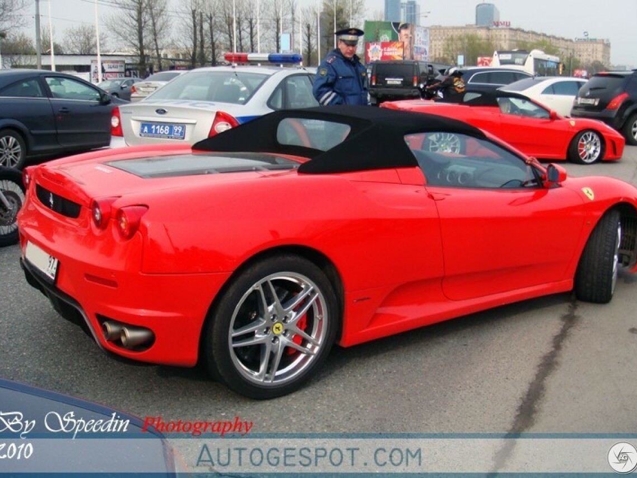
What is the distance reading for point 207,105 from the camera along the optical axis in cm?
765

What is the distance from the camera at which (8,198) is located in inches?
241

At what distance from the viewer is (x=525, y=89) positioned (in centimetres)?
1774

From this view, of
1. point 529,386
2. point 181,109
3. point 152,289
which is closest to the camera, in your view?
point 152,289

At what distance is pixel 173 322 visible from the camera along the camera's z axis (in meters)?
3.00

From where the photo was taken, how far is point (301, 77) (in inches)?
350

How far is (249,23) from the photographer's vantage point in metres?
56.3

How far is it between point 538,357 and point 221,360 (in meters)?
1.87

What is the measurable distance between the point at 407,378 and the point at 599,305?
6.39 feet

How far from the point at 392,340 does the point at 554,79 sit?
15.9m

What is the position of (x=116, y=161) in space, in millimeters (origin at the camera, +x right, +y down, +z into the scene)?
(-1125, -433, 4018)

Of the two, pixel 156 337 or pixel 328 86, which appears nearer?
pixel 156 337

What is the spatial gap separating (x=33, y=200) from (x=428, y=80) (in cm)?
1657

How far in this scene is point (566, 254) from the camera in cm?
458

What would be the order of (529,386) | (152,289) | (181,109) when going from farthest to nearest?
(181,109)
(529,386)
(152,289)

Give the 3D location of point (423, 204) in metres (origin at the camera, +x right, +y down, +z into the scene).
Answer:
(0.56, -0.18, 3.80)

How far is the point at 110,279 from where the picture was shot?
2.99 meters

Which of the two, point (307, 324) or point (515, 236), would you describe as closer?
point (307, 324)

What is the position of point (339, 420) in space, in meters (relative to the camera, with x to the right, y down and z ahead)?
(0.09, 0.81, 3.21)

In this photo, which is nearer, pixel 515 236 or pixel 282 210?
pixel 282 210

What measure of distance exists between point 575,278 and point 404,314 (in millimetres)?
1664

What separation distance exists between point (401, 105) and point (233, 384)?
9.30m

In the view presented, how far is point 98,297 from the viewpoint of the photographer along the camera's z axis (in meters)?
3.06
